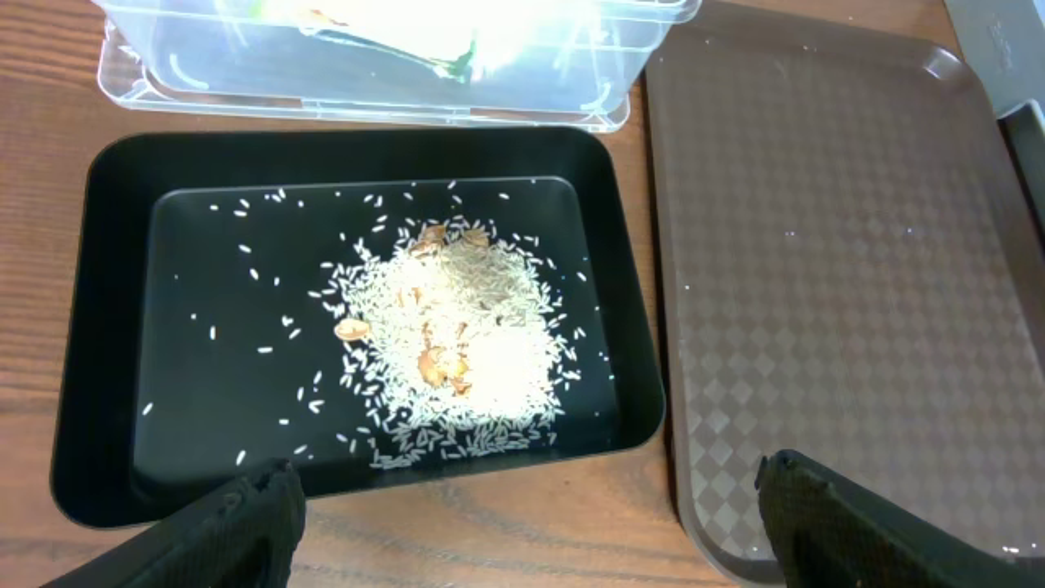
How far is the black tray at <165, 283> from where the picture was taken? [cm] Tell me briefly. The black tray at <165, 283> appears at a camera distance of 28.0 cm.
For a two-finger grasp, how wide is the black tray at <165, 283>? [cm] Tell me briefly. To fit around the black tray at <165, 283>, the fingers should spread 19.1 cm.
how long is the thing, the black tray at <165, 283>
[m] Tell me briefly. The maximum extent of the black tray at <165, 283> is roughly 0.273 m.
